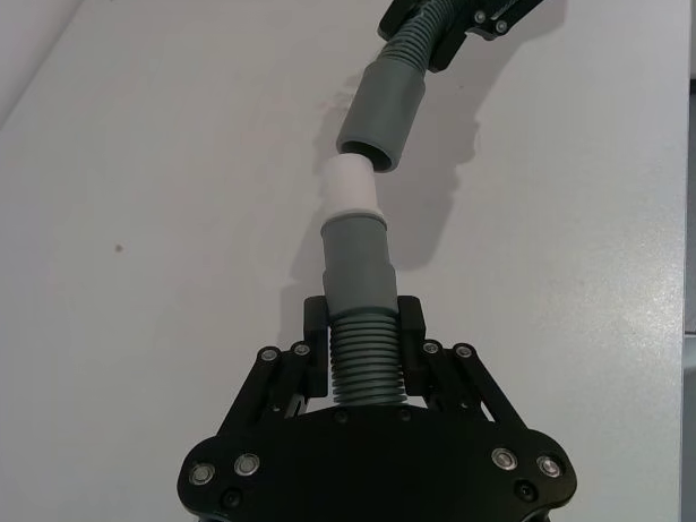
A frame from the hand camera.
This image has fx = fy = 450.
How far away does the collar at (381, 117) sit from the point where this was shot (centimeters)? No need to be exact. Reply in plain English. From the viewpoint of this photo, the collar at (381, 117) is 18 centimeters away.
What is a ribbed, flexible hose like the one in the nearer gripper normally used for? Carrying air or fluid
Please verify whether the lens is less than 30 centimeters from the point at (337, 56). Reply YES or NO. NO
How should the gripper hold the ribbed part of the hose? Grip it firmly but gently, so the flexible ribs don't get crushed.
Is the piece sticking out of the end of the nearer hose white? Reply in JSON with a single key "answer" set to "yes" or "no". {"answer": "yes"}
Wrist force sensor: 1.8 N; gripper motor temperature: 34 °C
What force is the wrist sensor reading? 1.8 N
